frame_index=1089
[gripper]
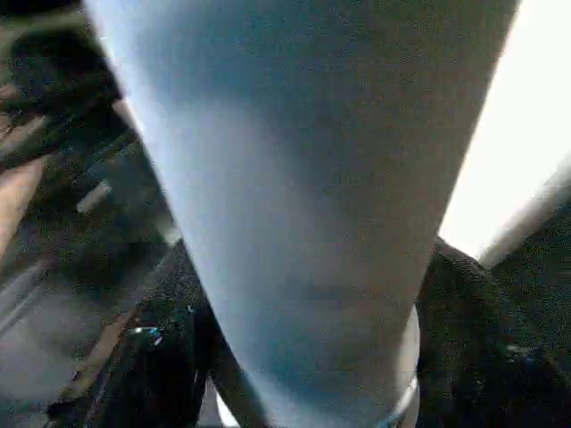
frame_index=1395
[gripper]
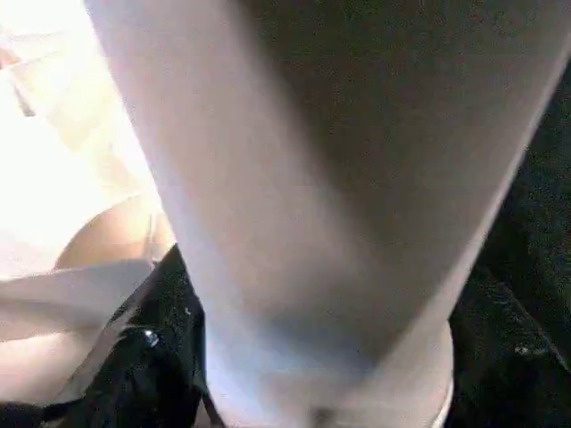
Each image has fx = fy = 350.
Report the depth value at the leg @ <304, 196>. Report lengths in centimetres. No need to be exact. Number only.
5
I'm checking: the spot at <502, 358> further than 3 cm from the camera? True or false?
True.
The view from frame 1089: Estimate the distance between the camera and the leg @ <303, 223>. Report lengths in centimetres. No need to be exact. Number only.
5
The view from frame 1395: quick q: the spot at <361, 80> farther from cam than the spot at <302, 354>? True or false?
False.
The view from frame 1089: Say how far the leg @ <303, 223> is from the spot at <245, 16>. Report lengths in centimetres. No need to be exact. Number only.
3
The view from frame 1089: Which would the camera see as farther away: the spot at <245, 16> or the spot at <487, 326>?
spot at <487, 326>
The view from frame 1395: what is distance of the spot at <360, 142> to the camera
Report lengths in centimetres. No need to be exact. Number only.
4
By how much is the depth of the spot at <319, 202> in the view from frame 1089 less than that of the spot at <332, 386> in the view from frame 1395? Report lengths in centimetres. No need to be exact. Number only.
2
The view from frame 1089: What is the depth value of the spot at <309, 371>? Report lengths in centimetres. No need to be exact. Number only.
7
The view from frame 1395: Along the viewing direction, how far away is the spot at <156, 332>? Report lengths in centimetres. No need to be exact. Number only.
6
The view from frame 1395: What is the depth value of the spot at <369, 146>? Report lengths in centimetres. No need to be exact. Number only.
4
